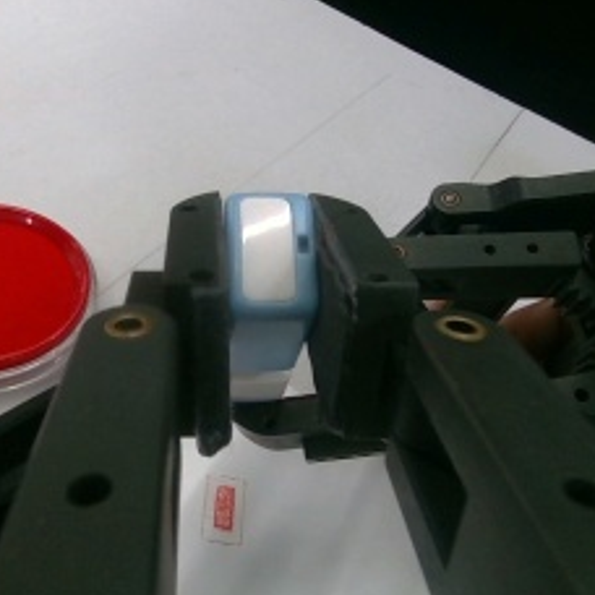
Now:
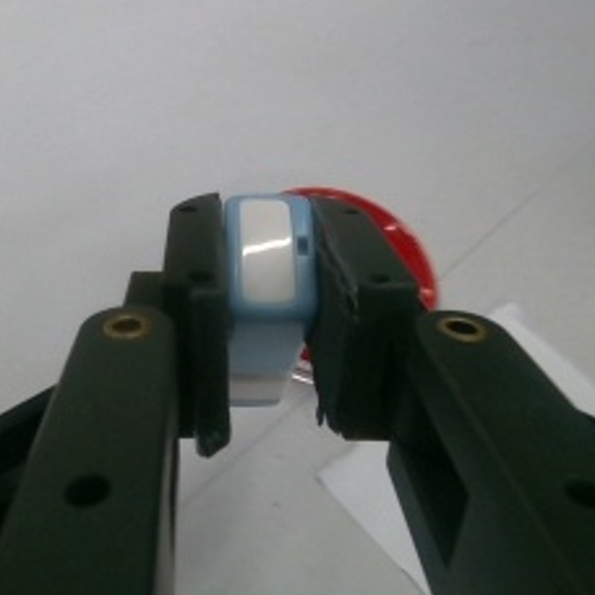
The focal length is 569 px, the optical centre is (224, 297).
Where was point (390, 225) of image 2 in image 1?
[51, 234]
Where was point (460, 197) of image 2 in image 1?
[149, 207]
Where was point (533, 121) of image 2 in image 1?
[231, 138]
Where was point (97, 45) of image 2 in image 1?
out of view
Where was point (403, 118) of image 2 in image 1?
[100, 141]
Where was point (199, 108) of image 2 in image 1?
out of view
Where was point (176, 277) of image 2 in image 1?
on the gripper
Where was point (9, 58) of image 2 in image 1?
out of view
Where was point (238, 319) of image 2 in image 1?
on the gripper
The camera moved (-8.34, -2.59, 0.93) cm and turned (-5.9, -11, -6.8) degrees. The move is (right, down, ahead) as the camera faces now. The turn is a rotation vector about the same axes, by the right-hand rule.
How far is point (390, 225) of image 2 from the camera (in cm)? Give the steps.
In image 1: (51, 234)
Lens distortion: small
Corrected for the turn = (51, 234) rotated by (5.9, 11, 6.8) degrees = (175, 164)
Parallax in x = 175 − 390 = -215 px
Pixels from centre = 175 − 224 = -49 px
Depth = (focal length × move right − pixels from centre × move ahead) / parallax = (569 × (-8.34) − (-49) × 0.93) / (-215) = (-4745.46 − (-45.57)) / (-215) = -4699.89 / (-215) = 21.9 cm
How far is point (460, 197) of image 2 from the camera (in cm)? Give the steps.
In image 1: (149, 207)
Lens distortion: small
Corrected for the turn = (149, 207) rotated by (5.9, 11, 6.8) degrees = (273, 144)
Parallax in x = 273 − 460 = -187 px
Pixels from centre = 273 − 224 = 49 px
Depth = (focal length × move right − pixels from centre × move ahead) / parallax = (569 × (-8.34) − 49 × 0.93) / (-187) = (-4745.46 − 45.57) / (-187) = -4791.03 / (-187) = 25.6 cm
